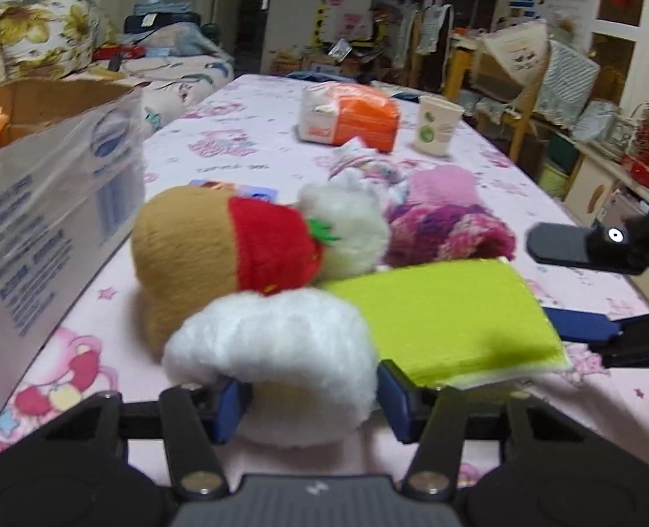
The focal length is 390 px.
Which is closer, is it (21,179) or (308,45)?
(21,179)

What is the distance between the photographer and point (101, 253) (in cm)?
19.7

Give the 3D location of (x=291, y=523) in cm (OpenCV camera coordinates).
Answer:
(-0.5, 4.0, 5.0)

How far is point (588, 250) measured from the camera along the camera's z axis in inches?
4.51

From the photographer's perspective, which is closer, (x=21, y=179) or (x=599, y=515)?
(x=599, y=515)

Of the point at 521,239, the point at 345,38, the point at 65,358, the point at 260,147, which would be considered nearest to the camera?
the point at 65,358

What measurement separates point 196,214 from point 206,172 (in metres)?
0.201

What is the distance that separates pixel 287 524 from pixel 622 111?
2.054 m

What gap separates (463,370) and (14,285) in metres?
0.189

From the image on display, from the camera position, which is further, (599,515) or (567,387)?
(567,387)

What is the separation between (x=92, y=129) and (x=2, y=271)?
85 millimetres

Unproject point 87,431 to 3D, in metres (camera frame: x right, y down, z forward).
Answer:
(-0.060, 0.042, 0.079)

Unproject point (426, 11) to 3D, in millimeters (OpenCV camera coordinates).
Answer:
(606, -1497, 1882)

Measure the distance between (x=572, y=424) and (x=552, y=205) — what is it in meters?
0.480

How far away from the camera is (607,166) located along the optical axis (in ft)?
3.918

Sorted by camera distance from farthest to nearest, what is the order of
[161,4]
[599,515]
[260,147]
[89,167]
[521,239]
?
[161,4] > [260,147] > [521,239] > [89,167] > [599,515]

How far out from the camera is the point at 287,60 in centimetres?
350.0

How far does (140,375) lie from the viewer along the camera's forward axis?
150 mm

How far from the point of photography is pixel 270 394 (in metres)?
0.117

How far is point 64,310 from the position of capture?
0.163m

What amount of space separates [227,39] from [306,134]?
4.424 m

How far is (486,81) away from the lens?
180.6 centimetres

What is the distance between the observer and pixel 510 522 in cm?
4.5
